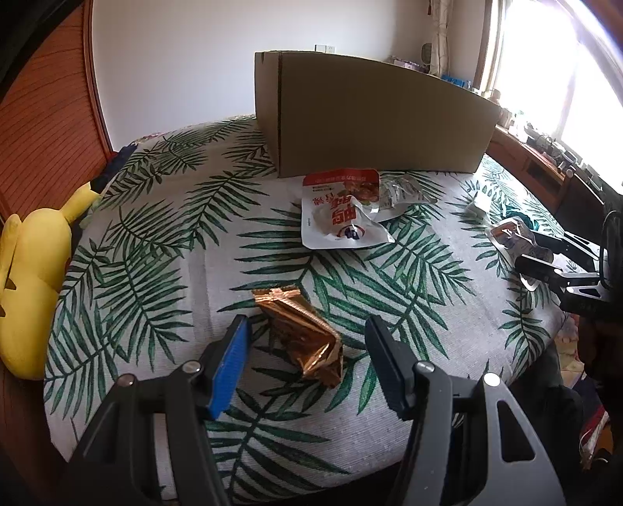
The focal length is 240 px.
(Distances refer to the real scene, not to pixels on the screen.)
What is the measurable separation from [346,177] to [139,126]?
7.054ft

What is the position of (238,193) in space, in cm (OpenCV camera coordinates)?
(-6.4, -5.9, 20.5)

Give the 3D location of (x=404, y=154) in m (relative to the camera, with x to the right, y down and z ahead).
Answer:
(0.108, -0.119, 0.239)

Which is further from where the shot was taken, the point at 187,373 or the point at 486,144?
the point at 486,144

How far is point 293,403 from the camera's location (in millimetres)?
100

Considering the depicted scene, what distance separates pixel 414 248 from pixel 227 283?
138 mm

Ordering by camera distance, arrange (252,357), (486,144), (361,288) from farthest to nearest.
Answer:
(486,144) > (361,288) > (252,357)

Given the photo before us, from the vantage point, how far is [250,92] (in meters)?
1.584

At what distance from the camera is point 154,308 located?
125 mm

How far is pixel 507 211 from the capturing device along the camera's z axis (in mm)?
237

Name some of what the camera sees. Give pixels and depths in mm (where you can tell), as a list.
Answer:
- yellow plush toy [31,280]
- gold foil snack packet [302,336]: 108 mm
- wooden headboard [46,128]
- clear wrapper [405,193]
- cardboard box [370,116]: 191 mm

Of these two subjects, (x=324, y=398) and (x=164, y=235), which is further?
(x=164, y=235)

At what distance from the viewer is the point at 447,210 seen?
0.216 metres

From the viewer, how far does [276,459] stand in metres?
0.078

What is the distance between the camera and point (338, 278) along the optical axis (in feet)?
0.499

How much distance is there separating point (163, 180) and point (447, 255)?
0.294 metres

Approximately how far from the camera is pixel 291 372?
4.36 inches

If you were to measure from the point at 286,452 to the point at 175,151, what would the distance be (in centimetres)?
35.2
